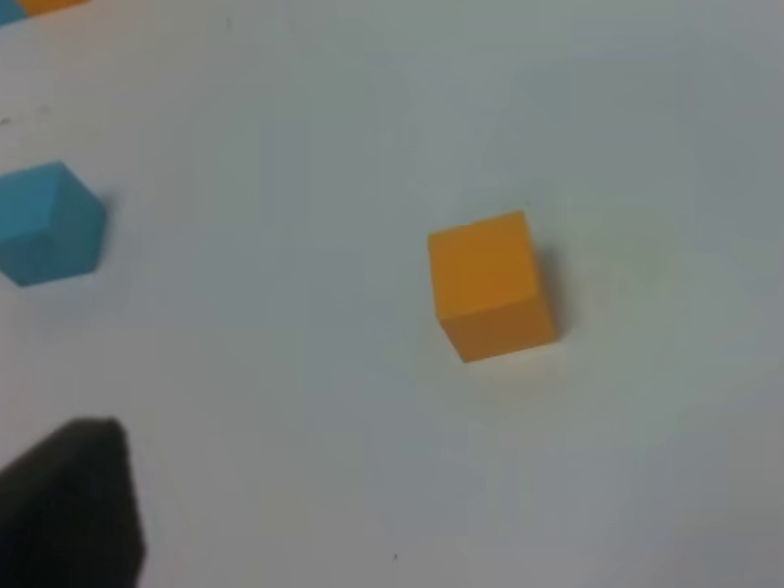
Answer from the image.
Query: Looking at the gripper, is the sky-blue block located at column 41, row 219 off to its left or its right? Use a full sentence.
Result: To bring the tool in line with the sky-blue block located at column 41, row 219, nudge it left.
Query: What's the along-axis gap between the gripper tips and the orange block located at column 491, row 305? Use a full sentence.
Result: The forward distance from the fingertips along the gripper's pointing direction to the orange block located at column 491, row 305 is 18.3 cm.
Query: Is the gripper lined up with the orange block located at column 491, row 305 to within 5 cm? Return a boolean.
Result: false
